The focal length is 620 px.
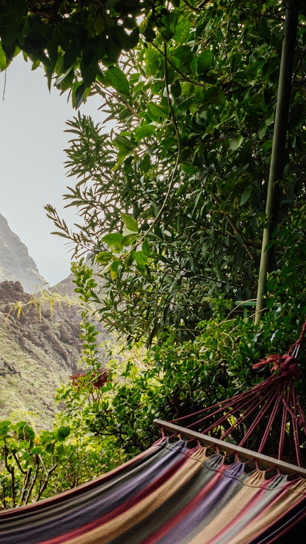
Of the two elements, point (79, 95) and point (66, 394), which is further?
point (66, 394)

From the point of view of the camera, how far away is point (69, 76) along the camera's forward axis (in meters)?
1.57

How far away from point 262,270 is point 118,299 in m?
1.41

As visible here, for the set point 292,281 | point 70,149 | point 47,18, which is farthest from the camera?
point 70,149

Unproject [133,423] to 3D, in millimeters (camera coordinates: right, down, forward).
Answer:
(-71, 562, 2308)

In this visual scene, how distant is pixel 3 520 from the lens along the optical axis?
1.50 meters

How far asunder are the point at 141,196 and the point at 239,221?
60 cm

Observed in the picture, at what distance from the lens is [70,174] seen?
139 inches

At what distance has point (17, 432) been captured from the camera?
233 centimetres

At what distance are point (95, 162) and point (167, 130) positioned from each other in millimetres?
1004

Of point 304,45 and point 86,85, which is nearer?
point 86,85

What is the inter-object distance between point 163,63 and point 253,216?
81cm

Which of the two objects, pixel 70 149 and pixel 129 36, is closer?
pixel 129 36

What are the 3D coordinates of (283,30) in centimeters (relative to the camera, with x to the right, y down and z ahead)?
(48, -90, 232)

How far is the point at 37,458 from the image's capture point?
2.20 metres

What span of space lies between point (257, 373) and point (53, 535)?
3.06 ft

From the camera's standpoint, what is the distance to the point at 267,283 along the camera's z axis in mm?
2154

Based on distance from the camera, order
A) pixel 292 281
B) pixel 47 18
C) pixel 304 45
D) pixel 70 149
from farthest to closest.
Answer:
pixel 70 149 > pixel 304 45 > pixel 292 281 > pixel 47 18

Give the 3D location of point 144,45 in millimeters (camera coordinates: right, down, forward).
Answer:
(-29, -777, 2127)

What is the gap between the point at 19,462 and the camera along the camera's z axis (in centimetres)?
221

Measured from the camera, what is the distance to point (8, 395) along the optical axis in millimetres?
6357

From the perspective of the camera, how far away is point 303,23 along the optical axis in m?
2.80

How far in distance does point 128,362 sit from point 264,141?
103cm
